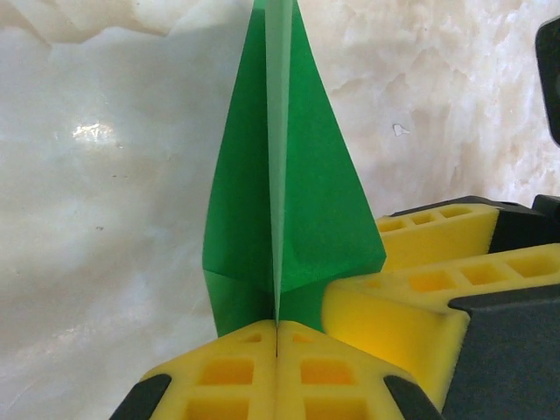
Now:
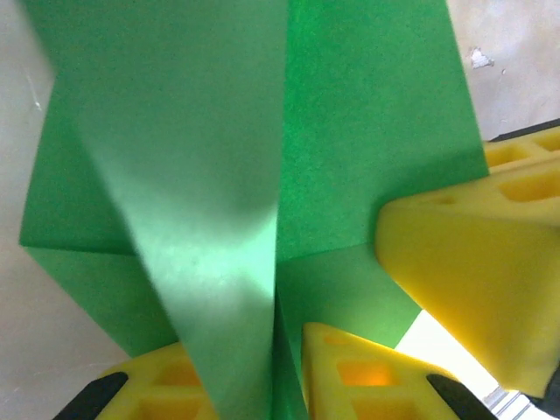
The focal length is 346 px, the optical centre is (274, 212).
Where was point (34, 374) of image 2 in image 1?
[40, 377]
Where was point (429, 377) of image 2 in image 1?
on the gripper
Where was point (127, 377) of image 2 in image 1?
on the gripper
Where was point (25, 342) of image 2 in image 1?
[40, 353]
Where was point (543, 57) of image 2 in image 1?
[387, 181]
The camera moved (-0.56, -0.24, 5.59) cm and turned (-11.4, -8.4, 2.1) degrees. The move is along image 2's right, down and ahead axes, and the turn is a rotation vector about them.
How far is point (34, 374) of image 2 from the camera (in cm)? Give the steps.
In image 1: (40, 377)
Lens distortion: small
Without the rotation = (40, 377) rotated by (11.4, 8.4, -2.1) degrees = (124, 296)
Parallax in x = 124 - 34 = 90 px
Pixels from centre = 124 - 274 = -150 px
Depth = (focal length * move right - pixels from centre * move ahead) / parallax = (346 * (-0.56) - (-150) * 5.59) / 90 = (-193.76 - (-838.5)) / 90 = 644.74 / 90 = 7.2 cm
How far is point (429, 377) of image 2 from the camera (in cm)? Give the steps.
In image 1: it moves with the camera, so can't triangulate
Depth by eye: about 6.3 cm
